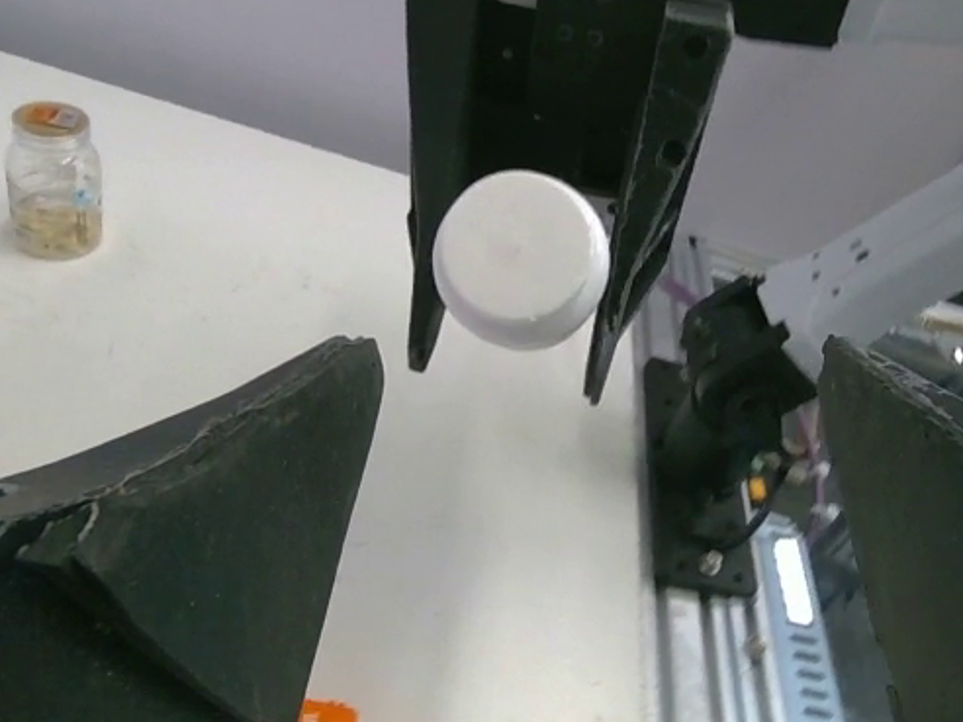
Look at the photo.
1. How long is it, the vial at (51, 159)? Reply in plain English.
Around 10.2 centimetres long.
